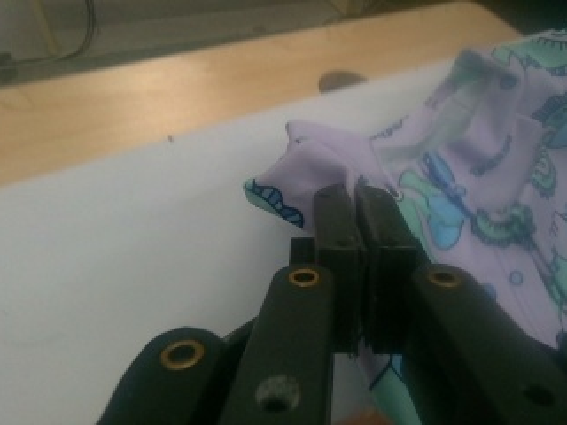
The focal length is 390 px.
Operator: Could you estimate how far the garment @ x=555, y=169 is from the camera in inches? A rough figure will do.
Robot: I'd say 8 in.
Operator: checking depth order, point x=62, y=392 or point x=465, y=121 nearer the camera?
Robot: Point x=62, y=392 sits closer.
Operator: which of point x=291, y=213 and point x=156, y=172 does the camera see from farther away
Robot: Point x=156, y=172 sits farther back.
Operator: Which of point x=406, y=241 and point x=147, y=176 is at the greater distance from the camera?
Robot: Point x=147, y=176 is farther.
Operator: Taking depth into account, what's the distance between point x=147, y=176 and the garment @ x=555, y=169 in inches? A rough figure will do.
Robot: It comes to 9 in.
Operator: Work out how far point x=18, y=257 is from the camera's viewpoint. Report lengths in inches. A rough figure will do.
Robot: That's 7 in.
